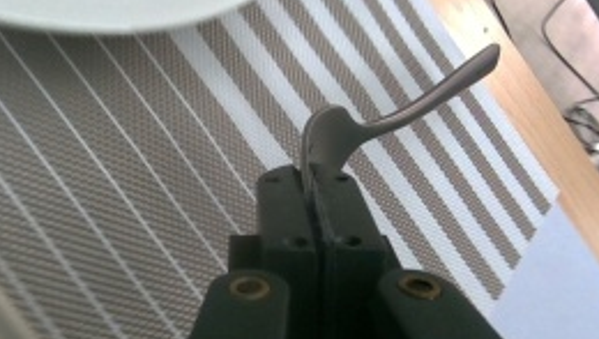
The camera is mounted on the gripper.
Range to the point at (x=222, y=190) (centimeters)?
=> 16.7 cm
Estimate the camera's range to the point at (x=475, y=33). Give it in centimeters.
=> 29.4 cm
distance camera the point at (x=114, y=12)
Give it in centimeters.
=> 12.7 cm
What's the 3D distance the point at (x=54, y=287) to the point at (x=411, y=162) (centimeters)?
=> 15.2 cm
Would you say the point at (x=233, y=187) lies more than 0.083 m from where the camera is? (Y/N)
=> Y
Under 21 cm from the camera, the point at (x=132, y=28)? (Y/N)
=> Y
